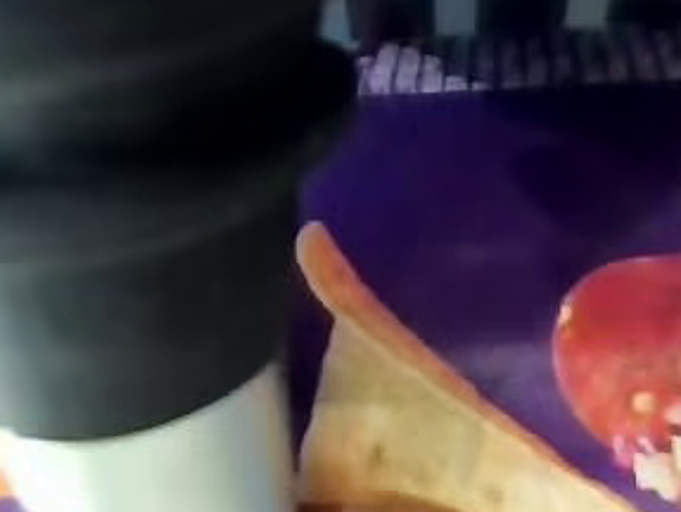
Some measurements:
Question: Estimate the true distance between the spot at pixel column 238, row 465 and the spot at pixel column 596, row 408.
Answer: 1.5 inches

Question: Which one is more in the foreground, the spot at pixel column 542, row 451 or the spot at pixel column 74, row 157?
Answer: the spot at pixel column 74, row 157

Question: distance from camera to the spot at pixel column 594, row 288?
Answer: 3.0 inches

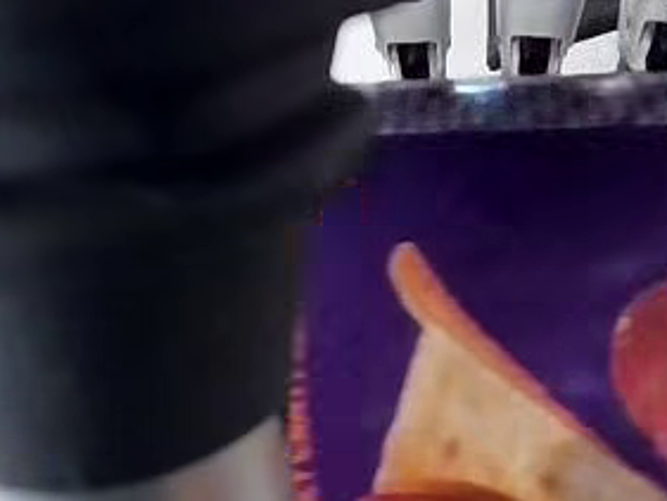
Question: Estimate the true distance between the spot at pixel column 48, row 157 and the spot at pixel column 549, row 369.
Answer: 2.1 inches

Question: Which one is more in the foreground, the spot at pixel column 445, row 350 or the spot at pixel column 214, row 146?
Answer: the spot at pixel column 214, row 146

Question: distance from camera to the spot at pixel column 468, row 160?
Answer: 3.2 inches

